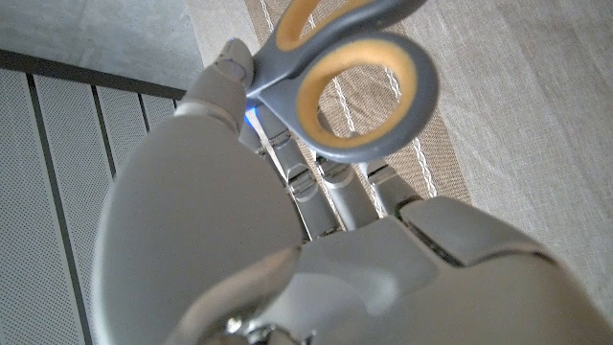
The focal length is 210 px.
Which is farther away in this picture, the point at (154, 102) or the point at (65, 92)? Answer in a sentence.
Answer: I'd go with the point at (154, 102).
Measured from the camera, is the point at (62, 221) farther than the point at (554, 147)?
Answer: Yep
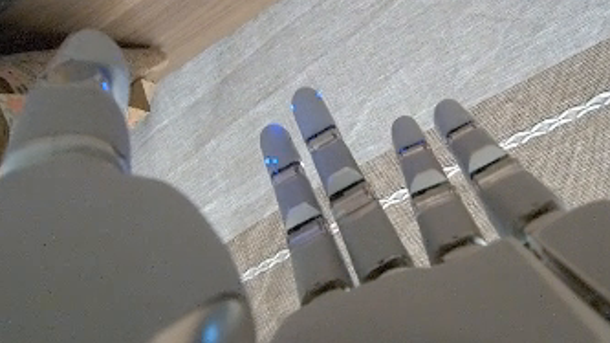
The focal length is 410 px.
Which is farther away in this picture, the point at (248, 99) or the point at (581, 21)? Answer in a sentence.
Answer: I'd go with the point at (248, 99).
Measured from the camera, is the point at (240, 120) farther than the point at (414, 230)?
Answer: Yep
